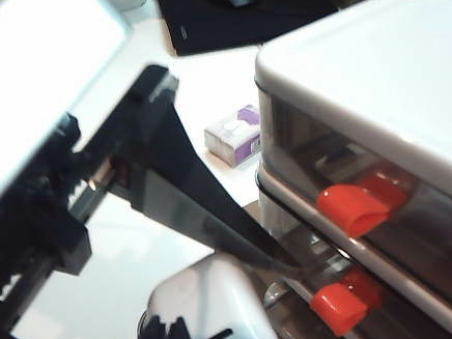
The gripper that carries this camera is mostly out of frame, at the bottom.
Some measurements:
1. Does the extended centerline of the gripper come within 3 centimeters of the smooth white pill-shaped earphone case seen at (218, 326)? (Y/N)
N
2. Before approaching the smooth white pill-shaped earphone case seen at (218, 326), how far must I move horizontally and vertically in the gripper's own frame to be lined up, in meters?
To line the gripper up with the smooth white pill-shaped earphone case seen at (218, 326) in its own frame, it should move 0.010 meters right and 0.049 meters down.
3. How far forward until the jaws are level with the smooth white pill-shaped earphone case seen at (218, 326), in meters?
The smooth white pill-shaped earphone case seen at (218, 326) is 0.041 meters ahead.
